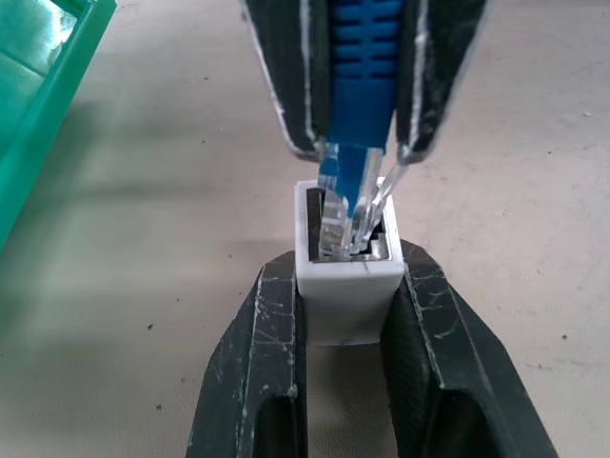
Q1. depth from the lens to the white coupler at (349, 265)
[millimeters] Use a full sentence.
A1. The estimated depth of the white coupler at (349, 265) from the camera is 69 millimeters.

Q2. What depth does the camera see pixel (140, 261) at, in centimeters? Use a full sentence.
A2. Pixel (140, 261) has a depth from the camera of 10.2 centimeters.

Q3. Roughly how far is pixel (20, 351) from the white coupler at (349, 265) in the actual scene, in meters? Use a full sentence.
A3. The estimated distance from the white coupler at (349, 265) to pixel (20, 351) is 0.078 meters.

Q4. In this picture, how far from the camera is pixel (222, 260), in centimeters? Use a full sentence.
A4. The estimated depth of pixel (222, 260) from the camera is 10.0 centimeters.

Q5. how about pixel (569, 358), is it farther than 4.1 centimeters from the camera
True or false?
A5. True

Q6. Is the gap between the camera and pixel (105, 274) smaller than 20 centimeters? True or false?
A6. True

